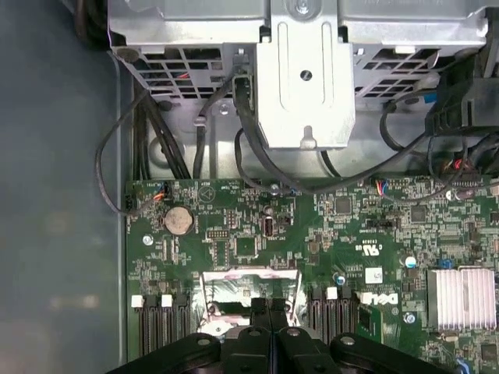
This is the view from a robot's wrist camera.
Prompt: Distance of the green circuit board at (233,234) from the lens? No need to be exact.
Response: ~23 centimeters

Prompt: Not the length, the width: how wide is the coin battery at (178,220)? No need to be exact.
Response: ~2 centimeters

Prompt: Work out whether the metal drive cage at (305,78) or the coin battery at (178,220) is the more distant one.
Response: the coin battery

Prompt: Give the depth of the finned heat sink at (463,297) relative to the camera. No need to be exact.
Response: ~22 centimeters

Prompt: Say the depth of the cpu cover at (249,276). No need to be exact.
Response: ~22 centimeters

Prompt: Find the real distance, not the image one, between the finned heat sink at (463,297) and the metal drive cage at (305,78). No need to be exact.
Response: ~20 centimeters

